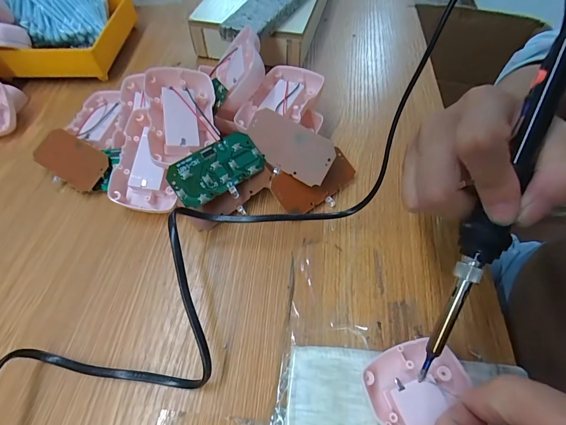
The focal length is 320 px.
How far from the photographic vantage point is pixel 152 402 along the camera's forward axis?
18.5cm

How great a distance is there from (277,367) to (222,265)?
8.2 centimetres

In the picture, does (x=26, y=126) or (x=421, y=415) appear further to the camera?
(x=26, y=126)

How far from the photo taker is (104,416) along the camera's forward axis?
0.181 meters

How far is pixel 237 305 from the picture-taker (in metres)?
0.218

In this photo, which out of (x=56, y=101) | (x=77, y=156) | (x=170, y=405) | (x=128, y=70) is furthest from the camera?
(x=128, y=70)

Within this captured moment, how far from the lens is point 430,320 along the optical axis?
0.210 metres

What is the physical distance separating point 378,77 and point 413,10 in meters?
0.180

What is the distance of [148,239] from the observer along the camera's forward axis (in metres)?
0.249

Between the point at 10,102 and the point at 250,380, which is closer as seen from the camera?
the point at 250,380

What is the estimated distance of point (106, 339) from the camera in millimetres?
207

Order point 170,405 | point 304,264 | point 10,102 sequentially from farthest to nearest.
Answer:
point 10,102, point 304,264, point 170,405

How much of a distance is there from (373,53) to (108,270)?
1.254ft

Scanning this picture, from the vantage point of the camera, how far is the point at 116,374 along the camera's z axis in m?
0.188

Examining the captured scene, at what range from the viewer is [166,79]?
10.52 inches

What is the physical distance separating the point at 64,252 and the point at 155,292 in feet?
0.279

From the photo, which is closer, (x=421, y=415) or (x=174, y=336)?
(x=421, y=415)

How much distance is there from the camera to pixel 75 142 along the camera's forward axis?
0.920 ft

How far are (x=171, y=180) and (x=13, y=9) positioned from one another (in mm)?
324

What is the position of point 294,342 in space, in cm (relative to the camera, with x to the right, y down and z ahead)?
(0.7, 8.2, 20.0)

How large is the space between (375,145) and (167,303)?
0.753 ft

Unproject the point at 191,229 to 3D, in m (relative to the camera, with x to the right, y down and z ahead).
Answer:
(-0.073, 0.014, 0.254)

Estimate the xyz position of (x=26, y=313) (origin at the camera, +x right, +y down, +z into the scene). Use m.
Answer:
(-0.175, 0.069, 0.215)
